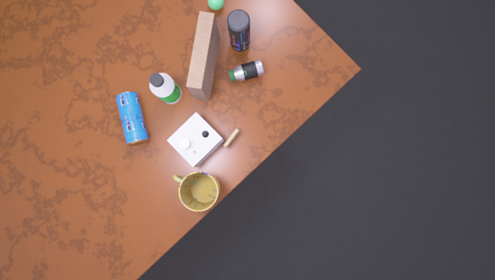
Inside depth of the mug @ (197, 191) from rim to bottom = 10.2cm
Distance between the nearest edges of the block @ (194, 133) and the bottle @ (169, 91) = 6.9cm
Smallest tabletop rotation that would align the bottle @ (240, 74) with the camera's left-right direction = 16 degrees
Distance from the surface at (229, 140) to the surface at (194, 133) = 9.0cm
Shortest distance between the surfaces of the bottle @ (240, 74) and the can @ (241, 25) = 3.9cm
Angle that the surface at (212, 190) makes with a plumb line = 90 degrees
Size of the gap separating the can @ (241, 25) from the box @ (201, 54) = 2.9cm
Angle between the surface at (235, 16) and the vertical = 90 degrees
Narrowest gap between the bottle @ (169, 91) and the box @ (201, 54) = 4.1cm
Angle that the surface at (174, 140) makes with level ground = 0 degrees
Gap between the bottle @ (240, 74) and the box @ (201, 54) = 3.9cm
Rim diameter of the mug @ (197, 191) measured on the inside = 8.4cm
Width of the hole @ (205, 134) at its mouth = 1.9cm
